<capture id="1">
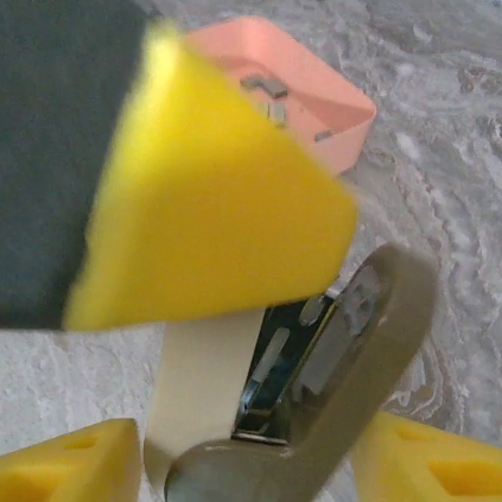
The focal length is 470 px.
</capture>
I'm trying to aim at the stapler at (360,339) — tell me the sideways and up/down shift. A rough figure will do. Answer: Right by 2cm, up by 3cm.
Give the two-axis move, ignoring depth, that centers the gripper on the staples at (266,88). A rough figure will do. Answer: Right by 2cm, up by 4cm.
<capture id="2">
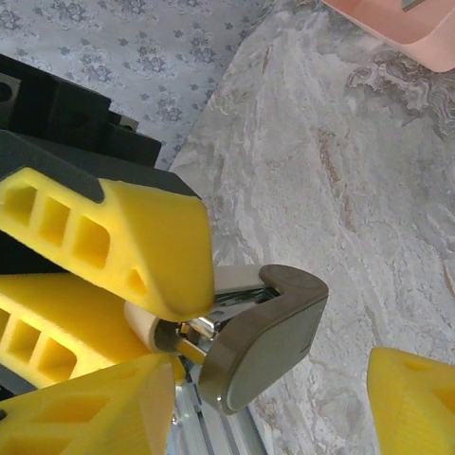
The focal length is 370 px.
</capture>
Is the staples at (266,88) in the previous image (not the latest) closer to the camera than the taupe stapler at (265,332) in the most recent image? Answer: No.
